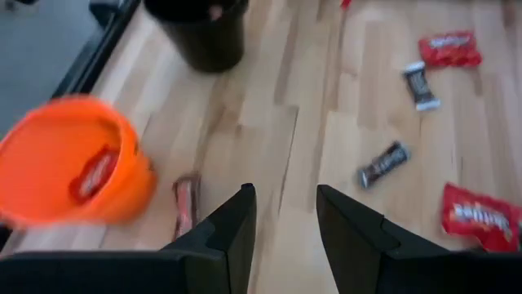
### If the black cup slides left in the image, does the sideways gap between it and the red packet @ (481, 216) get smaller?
No.

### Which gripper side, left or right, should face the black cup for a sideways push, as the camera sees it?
Left.

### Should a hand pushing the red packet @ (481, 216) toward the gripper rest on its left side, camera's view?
No.

